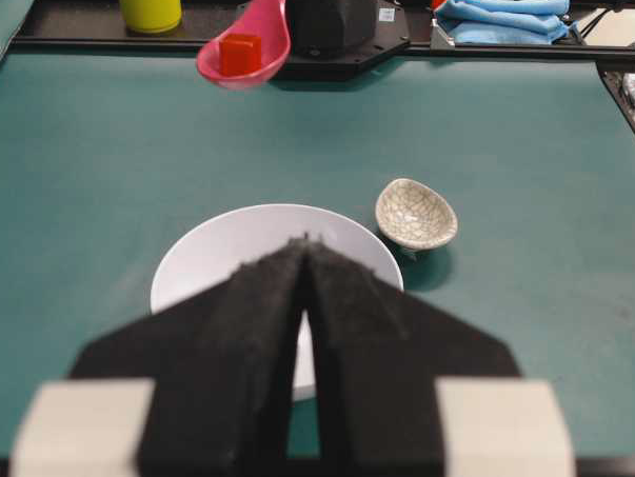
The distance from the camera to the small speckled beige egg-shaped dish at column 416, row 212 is forty-nine centimetres.
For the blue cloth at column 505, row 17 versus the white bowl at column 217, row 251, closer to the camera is the white bowl.
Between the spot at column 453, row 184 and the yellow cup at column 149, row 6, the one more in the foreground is the spot at column 453, row 184.
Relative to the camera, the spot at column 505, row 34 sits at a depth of eighty centimetres.
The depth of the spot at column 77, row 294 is forty-four centimetres.
